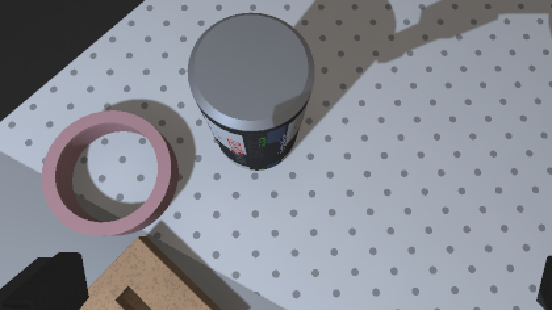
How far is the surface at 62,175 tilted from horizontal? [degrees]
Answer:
89
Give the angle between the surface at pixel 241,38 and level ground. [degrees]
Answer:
0
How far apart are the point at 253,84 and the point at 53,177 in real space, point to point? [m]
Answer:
0.18
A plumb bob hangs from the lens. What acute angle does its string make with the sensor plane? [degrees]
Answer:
77
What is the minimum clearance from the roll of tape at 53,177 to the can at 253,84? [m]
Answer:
0.04
